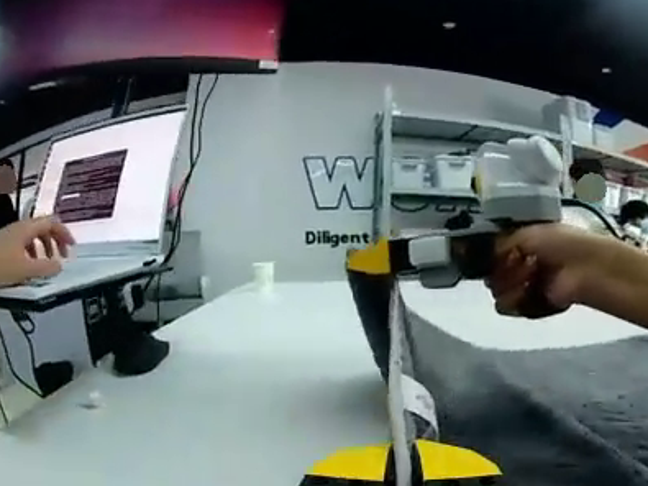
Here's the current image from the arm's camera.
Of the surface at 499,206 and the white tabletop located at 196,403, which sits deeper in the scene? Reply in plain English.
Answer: The farther one is the white tabletop located at 196,403.
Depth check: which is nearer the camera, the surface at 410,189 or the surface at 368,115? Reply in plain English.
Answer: The surface at 410,189 is closest.
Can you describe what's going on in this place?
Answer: A hand is near a laptop on a raised stand at the left, while another hand on the right holds a gripper-like device with yellow-tipped jaws. Between them is a white tabletop with a small cup on it. Behind are a pale wall with dark lettering and shelves holding containers.
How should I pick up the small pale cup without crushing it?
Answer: Grip its sides gently, keeping it upright.
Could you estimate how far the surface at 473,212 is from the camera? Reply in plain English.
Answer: That's 3.02 meters.
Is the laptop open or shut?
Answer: Open, with its screen on.
